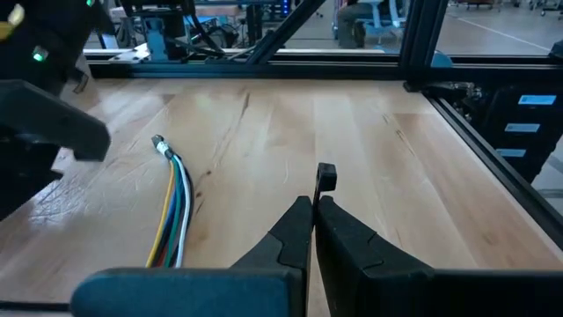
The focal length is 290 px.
**Question:** Can you measure the point at (169,204) to the point at (448,246) (centimeters)? Round it. Number only.
**Answer:** 18

**Question:** Estimate how far from the lens the point at (77,179) is. I need it in centimeters. Round it. Number only.
**Answer:** 23

**Question:** Would you say the point at (100,100) is behind the point at (169,204), depth-wise, from the camera's view? Answer yes or no.
**Answer:** yes

**Question:** Estimate the camera's range to the point at (438,105). I need it in centimeters. Round it. Number only.
**Answer:** 33

**Question:** The point at (448,246) — depth (centimeters)? Round it. Number only.
**Answer:** 17

**Question:** How far do you reckon the point at (97,177) is from the point at (438,105) (centimeters)? Round it. Number only.
**Answer:** 36

**Question:** How far off is the point at (97,177) from whoever took this picture (centimeters)? Round it. Number only.
**Answer:** 23

**Question:** Less than 5 centimetres from the camera: is that where the point at (455,278) is? Answer yes or no.
**Answer:** yes

